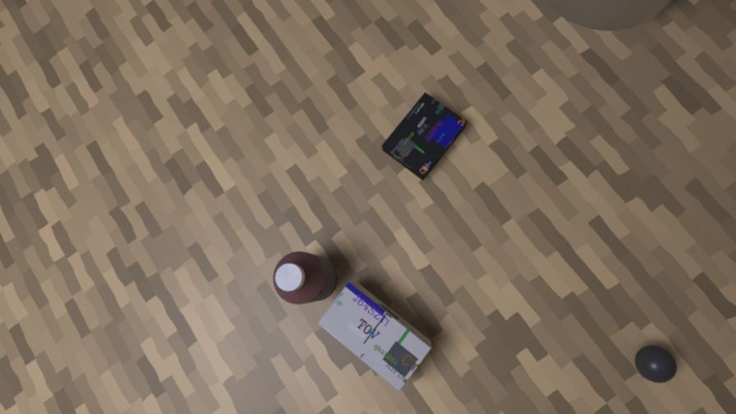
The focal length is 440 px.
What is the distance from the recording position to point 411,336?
1.698 feet

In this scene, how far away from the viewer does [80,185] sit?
2.231 ft

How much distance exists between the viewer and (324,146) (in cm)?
64.3

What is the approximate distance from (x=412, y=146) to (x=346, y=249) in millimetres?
168

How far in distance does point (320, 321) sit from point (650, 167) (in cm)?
47.3

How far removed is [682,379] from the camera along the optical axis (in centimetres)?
53.8

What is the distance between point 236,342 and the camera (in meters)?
0.61

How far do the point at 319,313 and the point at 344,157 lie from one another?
0.22 meters

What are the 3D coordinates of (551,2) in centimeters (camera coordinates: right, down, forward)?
(26.3, -29.3, 63.2)

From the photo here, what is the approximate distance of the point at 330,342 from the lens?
595 mm

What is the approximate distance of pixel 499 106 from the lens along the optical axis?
0.62 metres

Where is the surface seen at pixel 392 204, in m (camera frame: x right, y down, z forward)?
(0.034, -0.003, 0.617)

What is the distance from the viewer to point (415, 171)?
0.60 metres

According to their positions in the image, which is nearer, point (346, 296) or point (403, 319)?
point (346, 296)

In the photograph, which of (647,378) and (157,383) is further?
(157,383)

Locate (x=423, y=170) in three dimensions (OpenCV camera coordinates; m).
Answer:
(0.074, -0.049, 0.593)

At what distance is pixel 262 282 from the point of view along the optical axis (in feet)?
2.04

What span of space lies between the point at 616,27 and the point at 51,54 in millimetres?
873

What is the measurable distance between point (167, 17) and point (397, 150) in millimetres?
444

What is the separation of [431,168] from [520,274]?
0.18 m

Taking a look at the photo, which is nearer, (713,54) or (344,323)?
(344,323)
